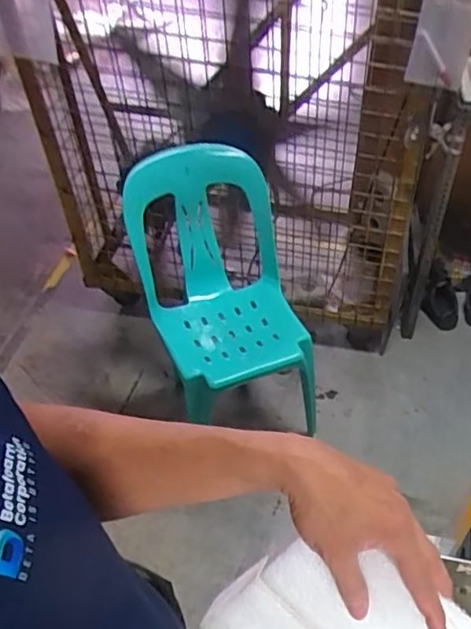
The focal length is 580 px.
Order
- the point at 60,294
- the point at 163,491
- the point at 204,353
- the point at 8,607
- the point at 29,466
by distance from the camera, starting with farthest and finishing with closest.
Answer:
the point at 60,294
the point at 204,353
the point at 163,491
the point at 29,466
the point at 8,607

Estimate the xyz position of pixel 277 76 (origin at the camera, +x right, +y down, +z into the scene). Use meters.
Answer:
(0.131, -0.668, 1.831)

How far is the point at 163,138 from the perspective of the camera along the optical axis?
1.952 meters

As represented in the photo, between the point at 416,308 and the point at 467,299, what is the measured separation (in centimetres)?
28.4

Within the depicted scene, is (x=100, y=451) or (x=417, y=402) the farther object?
(x=417, y=402)

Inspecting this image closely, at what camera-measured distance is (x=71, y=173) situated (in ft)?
6.892

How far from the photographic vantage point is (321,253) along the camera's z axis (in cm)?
229.8

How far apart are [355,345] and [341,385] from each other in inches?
9.08

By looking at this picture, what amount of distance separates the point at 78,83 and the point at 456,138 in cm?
115.9

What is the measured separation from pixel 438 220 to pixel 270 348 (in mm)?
976

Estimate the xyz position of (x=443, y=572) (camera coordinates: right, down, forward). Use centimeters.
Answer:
(17.0, 21.2, 43.6)

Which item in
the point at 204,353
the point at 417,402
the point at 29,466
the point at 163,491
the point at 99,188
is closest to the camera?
the point at 29,466

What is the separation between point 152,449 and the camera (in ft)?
1.509

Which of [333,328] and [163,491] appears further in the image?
[333,328]

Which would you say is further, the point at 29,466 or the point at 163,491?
the point at 163,491

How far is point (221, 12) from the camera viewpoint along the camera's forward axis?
1.648m

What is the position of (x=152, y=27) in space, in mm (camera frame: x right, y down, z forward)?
(-203, -727, 1730)

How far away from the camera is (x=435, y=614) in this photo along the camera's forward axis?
39.9 centimetres

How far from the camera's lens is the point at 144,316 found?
2.296 metres

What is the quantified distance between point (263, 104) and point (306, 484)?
5.388ft

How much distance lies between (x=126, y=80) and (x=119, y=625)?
177.8 cm

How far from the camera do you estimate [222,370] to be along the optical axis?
1.571 metres

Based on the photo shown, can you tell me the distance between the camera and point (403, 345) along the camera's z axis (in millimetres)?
2195
